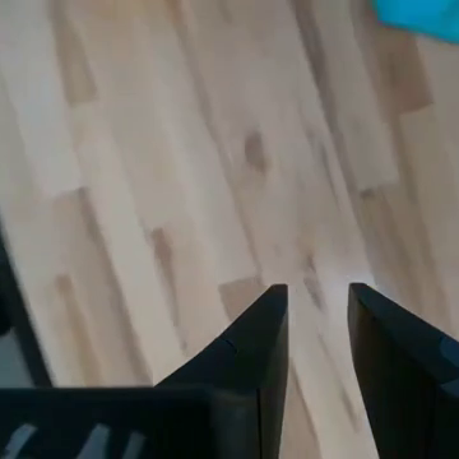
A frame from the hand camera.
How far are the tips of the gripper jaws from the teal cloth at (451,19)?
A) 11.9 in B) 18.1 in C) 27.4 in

A

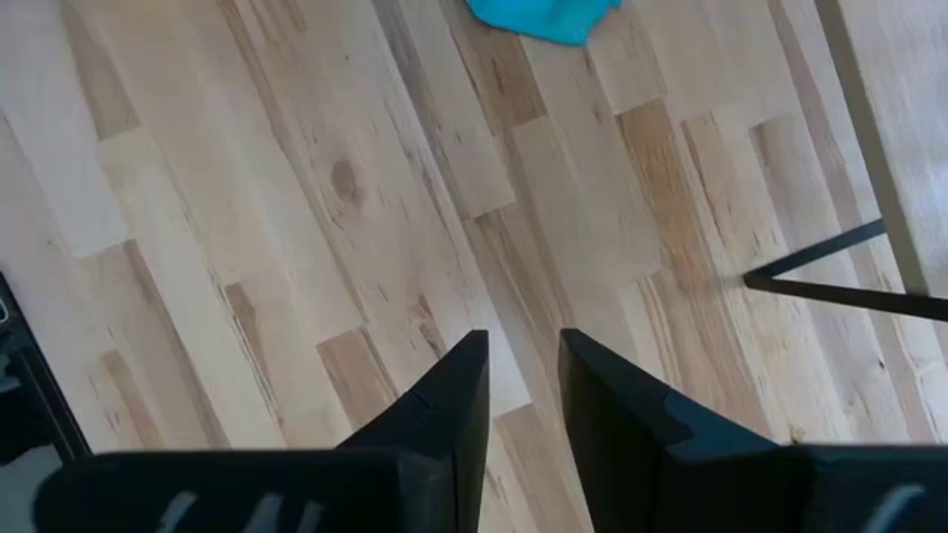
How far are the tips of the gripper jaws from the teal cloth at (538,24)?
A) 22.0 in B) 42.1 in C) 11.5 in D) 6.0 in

C

